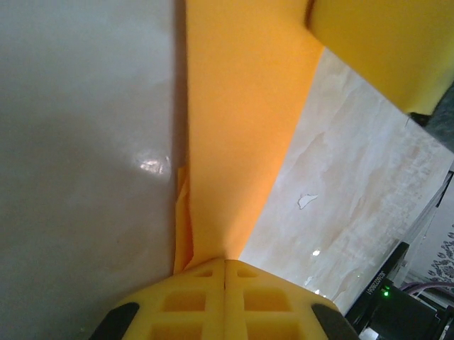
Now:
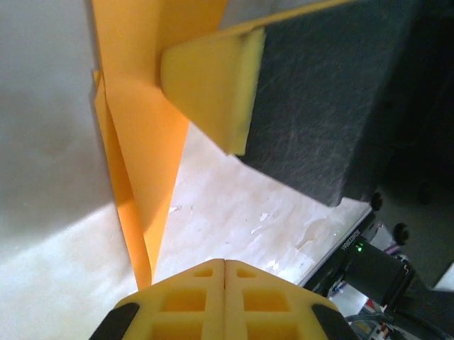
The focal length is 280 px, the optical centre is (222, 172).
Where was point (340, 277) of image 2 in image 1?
[366, 323]
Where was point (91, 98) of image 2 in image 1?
[167, 199]
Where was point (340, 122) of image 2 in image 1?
out of view
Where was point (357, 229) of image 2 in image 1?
[382, 271]
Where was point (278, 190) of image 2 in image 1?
[325, 251]
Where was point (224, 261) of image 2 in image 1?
on the gripper
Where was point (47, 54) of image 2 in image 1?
[129, 159]
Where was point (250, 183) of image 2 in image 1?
[302, 251]
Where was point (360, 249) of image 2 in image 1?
[386, 294]
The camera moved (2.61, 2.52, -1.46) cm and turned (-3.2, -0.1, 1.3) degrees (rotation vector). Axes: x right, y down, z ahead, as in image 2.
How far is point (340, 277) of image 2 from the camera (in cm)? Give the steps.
In image 1: (366, 323)
Lens distortion: small
Corrected for the turn = (366, 323) rotated by (3.2, 0.1, -1.3) degrees = (366, 300)
Shift in x = 366 - 340 = 26 px
Pixels from centre = 366 - 222 = 144 px
Depth = (focal length * move right - pixels from centre * move ahead) / shift = (280 * 2.61 - 144 * (-1.46)) / 26 = (730.8 - (-210.24)) / 26 = 941.04 / 26 = 36.2 cm
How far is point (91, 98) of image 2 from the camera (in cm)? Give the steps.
In image 1: (167, 199)
Lens distortion: small
Corrected for the turn = (167, 199) rotated by (3.2, 0.1, -1.3) degrees = (168, 185)
Shift in y = 185 - 98 = 87 px
Pixels from centre = 185 - 172 = 13 px
Depth = (focal length * move down - pixels from centre * move ahead) / shift = (280 * 2.52 - 13 * (-1.46)) / 87 = (705.6 - (-18.98)) / 87 = 724.58 / 87 = 8.3 cm
